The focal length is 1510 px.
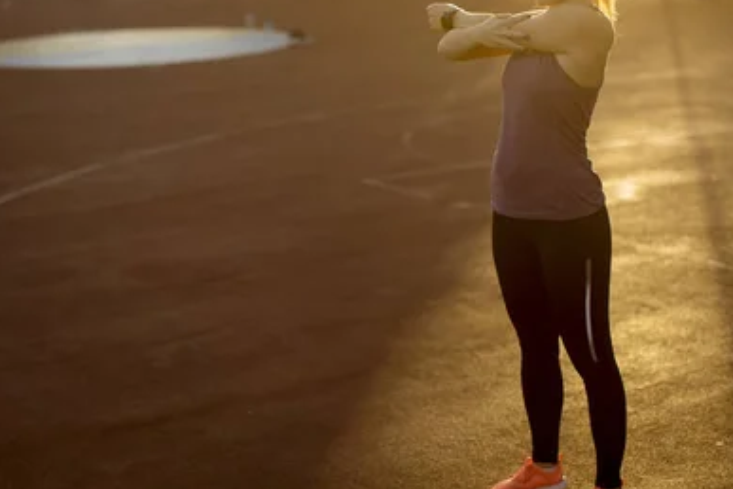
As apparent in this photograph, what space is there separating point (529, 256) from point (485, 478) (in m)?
1.21

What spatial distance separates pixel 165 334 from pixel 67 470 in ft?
6.78

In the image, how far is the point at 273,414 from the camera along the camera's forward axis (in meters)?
7.12

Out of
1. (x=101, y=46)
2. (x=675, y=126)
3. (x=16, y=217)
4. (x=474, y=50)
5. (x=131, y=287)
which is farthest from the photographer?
(x=101, y=46)

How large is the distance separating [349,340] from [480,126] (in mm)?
7247

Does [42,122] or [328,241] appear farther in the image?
[42,122]

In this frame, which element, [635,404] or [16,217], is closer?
[635,404]

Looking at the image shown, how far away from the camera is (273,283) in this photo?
9.49 m

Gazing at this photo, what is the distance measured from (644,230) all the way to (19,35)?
60.1 feet

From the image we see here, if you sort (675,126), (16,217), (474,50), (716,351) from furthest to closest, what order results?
(675,126) > (16,217) > (716,351) > (474,50)

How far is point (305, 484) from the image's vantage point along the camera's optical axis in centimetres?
625

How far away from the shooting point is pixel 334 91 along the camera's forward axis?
17938 mm

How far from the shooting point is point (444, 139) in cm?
1444

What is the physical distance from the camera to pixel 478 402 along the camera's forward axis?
719 cm

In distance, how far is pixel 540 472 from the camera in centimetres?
596

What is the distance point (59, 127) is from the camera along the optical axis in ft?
52.1

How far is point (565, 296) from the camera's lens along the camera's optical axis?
543 cm

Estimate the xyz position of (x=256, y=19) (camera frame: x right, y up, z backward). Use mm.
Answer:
(-2043, 4178, -28052)

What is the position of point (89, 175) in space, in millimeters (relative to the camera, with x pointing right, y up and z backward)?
(-2431, 607, -13219)

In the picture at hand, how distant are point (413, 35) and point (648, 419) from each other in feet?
58.6

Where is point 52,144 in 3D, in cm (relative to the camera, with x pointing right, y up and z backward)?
(-311, 98, -1486)

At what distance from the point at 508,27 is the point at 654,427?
2310mm
